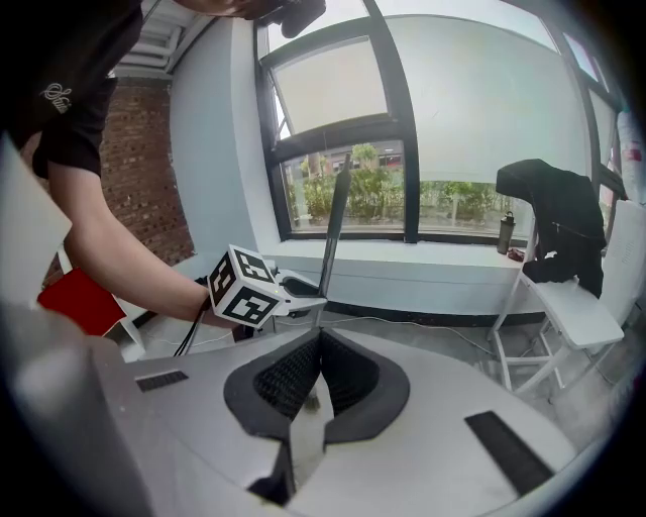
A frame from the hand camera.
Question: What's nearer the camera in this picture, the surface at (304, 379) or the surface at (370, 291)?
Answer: The nearer one is the surface at (304, 379).

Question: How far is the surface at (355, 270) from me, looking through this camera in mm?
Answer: It's 753 millimeters away.

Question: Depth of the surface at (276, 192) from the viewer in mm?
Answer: Roughly 1021 millimeters from the viewpoint.

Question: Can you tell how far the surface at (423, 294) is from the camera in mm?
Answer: Looks like 659 millimeters.

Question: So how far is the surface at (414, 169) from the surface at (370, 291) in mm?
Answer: 678 millimeters or so.

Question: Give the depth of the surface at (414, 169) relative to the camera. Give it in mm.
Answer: Looks like 651 millimeters.

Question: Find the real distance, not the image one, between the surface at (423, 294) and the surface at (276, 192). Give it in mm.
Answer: Approximately 1114 millimeters.

